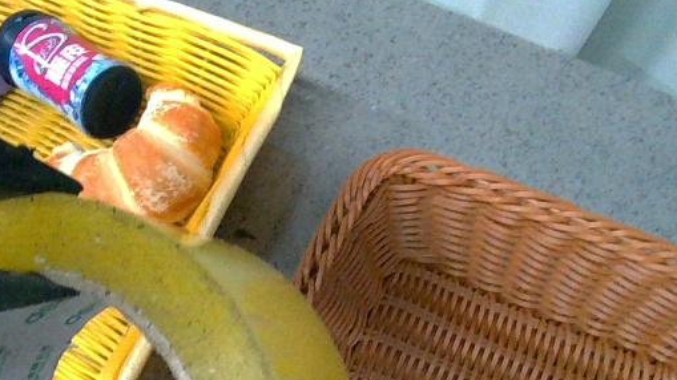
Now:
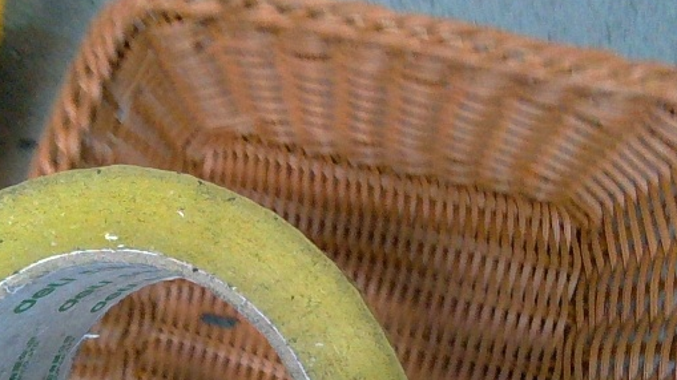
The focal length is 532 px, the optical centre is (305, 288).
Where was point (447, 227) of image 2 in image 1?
[583, 370]
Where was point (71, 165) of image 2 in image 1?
[324, 275]
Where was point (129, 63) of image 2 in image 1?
[370, 206]
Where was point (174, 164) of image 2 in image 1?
[370, 278]
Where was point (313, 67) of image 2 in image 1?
[502, 231]
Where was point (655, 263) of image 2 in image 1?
out of view
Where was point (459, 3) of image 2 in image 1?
[604, 187]
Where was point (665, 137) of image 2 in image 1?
out of view
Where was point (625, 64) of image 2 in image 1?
out of view
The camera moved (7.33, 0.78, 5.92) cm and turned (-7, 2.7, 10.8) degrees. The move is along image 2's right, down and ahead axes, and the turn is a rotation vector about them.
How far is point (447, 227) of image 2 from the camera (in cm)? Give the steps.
Match in image 1: (583, 370)
Lens distortion: small
With the camera's turn undone = (583, 370) rotated by (7, -2.7, -10.8) degrees = (555, 254)
Shift in x = 555 - 447 = 108 px
Pixels from centre = 555 - 305 = 250 px
Depth = (focal length · move right - pixels from centre · move ahead) / shift = (532 · 7.33 - 250 · 5.92) / 108 = (3899.56 - 1480) / 108 = 2419.56 / 108 = 22.4 cm
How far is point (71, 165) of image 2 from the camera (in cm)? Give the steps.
Match in image 1: (324, 275)
Lens distortion: small
With the camera's turn undone = (324, 275) rotated by (7, -2.7, -10.8) degrees = (290, 209)
Shift in x = 290 - 71 = 219 px
Pixels from centre = 290 - 305 = -15 px
Depth = (focal length · move right - pixels from centre · move ahead) / shift = (532 · 7.33 - (-15) · 5.92) / 219 = (3899.56 - (-88.8)) / 219 = 3988.36 / 219 = 18.2 cm
